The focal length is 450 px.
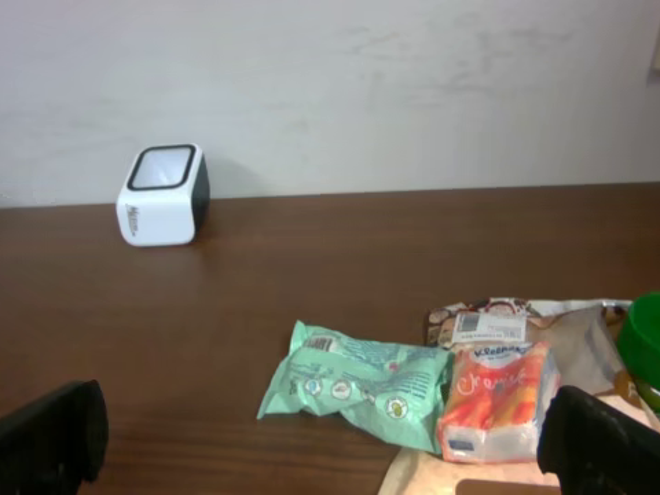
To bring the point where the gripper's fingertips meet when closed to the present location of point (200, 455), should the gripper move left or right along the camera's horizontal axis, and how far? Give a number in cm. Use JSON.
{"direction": "left", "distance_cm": 7.8}

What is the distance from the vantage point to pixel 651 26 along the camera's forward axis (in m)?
0.504

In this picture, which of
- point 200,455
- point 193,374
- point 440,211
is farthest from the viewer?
point 440,211

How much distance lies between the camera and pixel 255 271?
1.509 ft

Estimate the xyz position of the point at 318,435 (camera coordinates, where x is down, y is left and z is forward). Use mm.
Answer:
(120, 8, 285)

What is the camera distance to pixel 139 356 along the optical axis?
1.175 ft

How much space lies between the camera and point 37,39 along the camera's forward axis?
0.549 m

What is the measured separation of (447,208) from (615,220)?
0.599 ft

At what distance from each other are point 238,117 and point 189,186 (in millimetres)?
128

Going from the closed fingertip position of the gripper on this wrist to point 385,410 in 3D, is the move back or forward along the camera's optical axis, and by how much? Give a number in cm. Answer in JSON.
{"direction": "forward", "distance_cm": 15.3}

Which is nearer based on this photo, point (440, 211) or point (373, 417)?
point (373, 417)

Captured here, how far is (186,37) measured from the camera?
0.537m

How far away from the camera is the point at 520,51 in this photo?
1.717 feet

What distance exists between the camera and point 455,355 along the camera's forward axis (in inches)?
10.76

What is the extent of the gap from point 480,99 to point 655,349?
1.326ft

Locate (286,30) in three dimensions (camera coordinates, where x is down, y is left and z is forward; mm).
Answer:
(-258, 52, 527)

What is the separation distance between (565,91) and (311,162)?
1.064 ft

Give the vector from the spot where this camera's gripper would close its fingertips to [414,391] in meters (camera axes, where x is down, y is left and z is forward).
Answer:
(0.046, -0.050, 0.157)

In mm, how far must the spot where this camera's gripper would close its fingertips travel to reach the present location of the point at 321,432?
209

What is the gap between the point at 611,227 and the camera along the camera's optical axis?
491mm

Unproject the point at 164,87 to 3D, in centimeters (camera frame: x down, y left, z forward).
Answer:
(-20.8, 21.5, 56.9)

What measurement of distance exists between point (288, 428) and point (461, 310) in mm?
166

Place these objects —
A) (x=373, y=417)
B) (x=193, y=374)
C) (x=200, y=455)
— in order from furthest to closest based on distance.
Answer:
(x=193, y=374) > (x=200, y=455) > (x=373, y=417)

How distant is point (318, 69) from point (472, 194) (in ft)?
0.835

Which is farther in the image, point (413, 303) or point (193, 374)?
point (413, 303)

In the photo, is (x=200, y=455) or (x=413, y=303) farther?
(x=413, y=303)

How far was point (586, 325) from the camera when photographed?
0.919 ft
